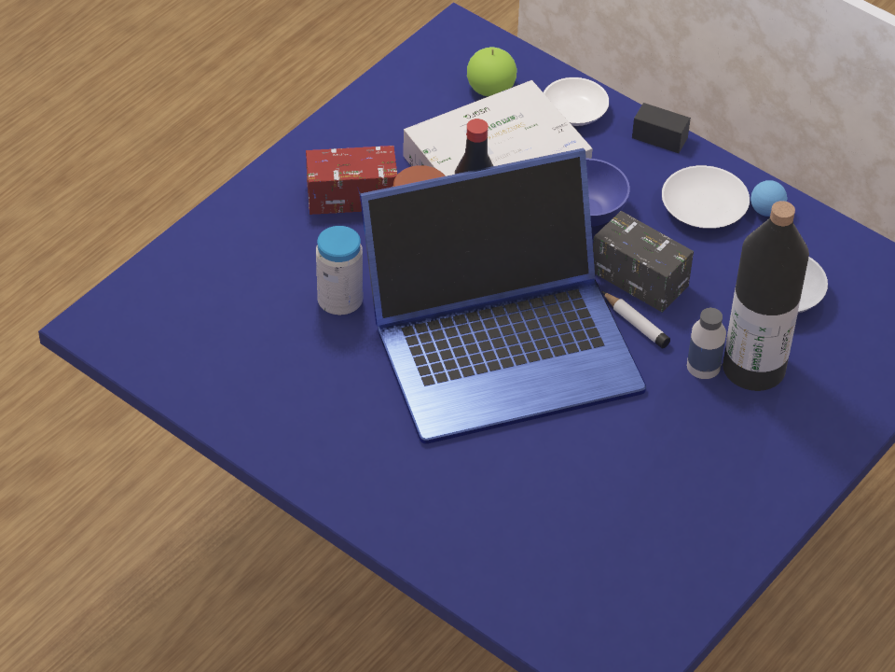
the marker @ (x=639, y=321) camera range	3.2 m.
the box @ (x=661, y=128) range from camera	3.4 m.
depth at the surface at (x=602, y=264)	3.3 m.
